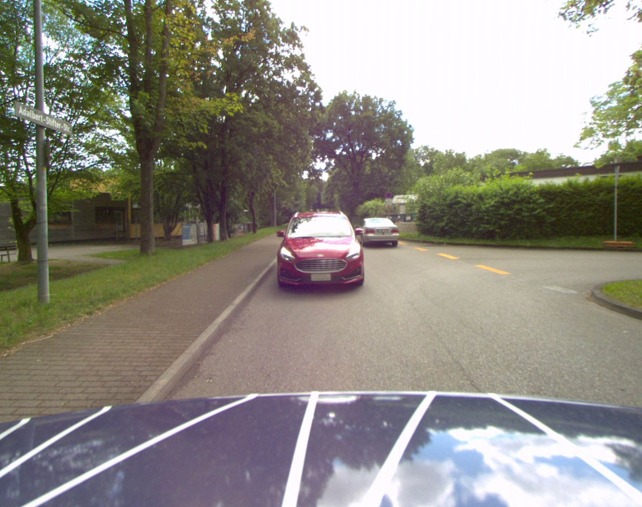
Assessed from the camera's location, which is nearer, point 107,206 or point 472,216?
point 472,216

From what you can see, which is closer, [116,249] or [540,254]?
[540,254]

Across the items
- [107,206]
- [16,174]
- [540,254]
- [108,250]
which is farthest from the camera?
[107,206]

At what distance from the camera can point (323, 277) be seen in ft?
22.3

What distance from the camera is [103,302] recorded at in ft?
19.6

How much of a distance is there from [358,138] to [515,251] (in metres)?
36.2

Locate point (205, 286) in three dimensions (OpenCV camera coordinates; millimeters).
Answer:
(-2574, 728, 7801)

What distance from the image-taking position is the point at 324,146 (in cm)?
4401

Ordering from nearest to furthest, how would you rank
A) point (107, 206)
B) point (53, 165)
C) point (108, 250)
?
point (53, 165), point (108, 250), point (107, 206)

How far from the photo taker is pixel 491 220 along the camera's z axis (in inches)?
612

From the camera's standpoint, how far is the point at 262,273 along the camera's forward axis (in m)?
9.65

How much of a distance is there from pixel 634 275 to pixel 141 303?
1119cm

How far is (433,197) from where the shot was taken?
1901 centimetres

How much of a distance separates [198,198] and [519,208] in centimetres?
1714

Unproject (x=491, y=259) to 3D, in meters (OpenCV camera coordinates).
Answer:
(5.72, 0.19, 11.80)

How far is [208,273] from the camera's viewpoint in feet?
30.6

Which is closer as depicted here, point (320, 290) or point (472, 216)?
point (320, 290)

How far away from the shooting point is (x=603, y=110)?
21223 mm

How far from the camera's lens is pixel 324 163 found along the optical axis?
48089 millimetres

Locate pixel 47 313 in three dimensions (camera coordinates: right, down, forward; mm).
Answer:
(-4004, 867, 5120)

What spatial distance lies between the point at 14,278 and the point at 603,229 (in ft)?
76.2

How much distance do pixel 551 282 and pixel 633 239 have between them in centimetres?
888

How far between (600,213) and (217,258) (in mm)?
14887
